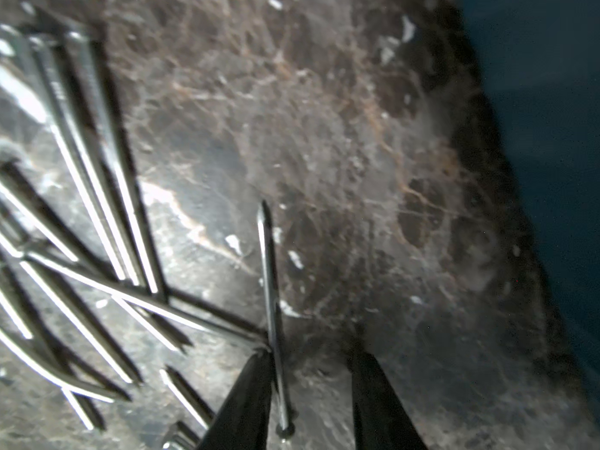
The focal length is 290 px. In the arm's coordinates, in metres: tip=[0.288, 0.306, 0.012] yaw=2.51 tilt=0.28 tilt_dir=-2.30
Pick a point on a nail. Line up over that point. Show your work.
Nail: pixel (285, 429)
Going straight down, the gripper lands at: (310, 358)
Gap right in the picture ~ -0.009 m
Gap up in the picture ~ -0.026 m
Picture right, in the arm's axes = (cos(yaw), sin(yaw)) = (cos(2.51), sin(2.51)) = (-0.807, 0.590)
Picture up, in the arm's axes = (-sin(yaw), cos(yaw)) = (-0.590, -0.807)
Move = gap right * picture right + gap up * picture up = -0.009 * (-0.807, 0.590) + (-0.026) * (-0.590, -0.807) = (0.023, 0.016) m
Target = tip + move = (0.288, 0.306) + (0.023, 0.016) = (0.311, 0.322) m
Distance to move = sqrt(0.023**2 + 0.016**2) = 0.028 m
Already lined up (within 0.02 m)? 0.028 >= 0.02, so no
